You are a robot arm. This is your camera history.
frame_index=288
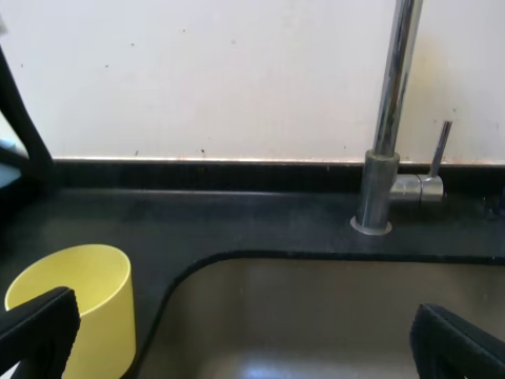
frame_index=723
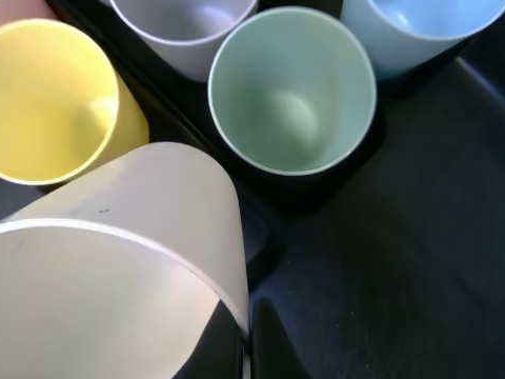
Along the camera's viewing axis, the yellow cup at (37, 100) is 188 mm out.
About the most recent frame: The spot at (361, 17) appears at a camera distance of 176 mm.
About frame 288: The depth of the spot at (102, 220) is 438 mm.
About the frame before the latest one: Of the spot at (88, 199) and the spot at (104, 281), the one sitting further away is the spot at (88, 199).
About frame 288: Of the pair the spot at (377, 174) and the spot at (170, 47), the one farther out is the spot at (170, 47).
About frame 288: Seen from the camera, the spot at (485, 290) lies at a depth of 334 mm.
